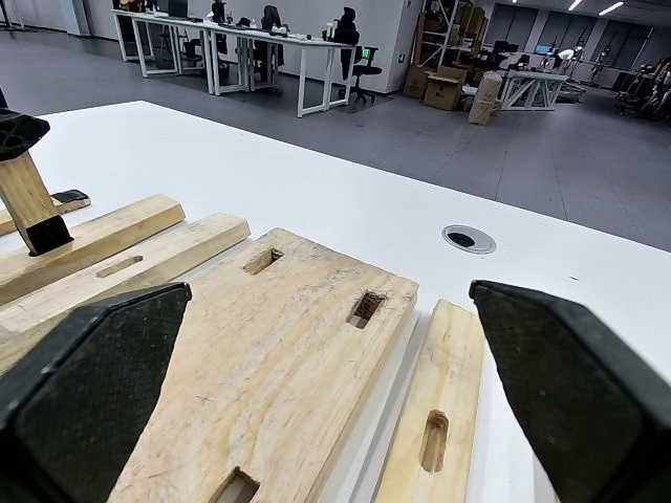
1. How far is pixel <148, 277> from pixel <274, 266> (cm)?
about 8.9 cm
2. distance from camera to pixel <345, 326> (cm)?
about 20.1 cm
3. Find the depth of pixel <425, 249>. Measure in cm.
about 33.4 cm
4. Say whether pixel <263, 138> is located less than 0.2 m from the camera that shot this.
no
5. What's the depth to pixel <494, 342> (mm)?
about 84 mm
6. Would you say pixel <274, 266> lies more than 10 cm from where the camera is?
yes
